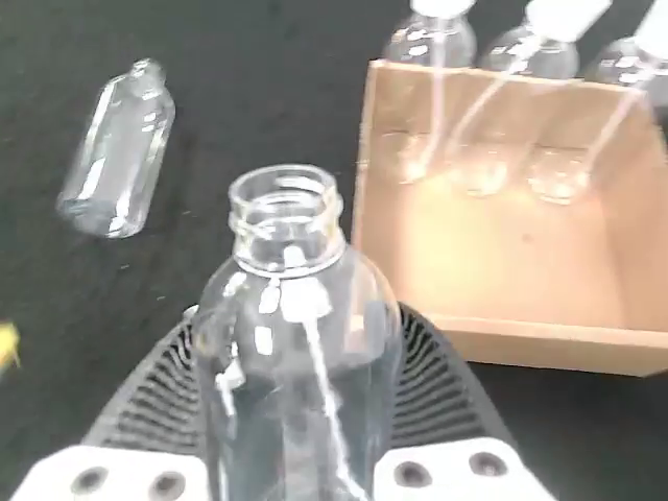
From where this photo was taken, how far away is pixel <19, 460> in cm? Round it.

approx. 22 centimeters

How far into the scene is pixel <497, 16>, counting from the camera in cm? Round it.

approx. 36 centimeters

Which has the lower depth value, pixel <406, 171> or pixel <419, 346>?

pixel <419, 346>

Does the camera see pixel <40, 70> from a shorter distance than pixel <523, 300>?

no

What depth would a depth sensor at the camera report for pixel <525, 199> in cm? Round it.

approx. 28 centimeters

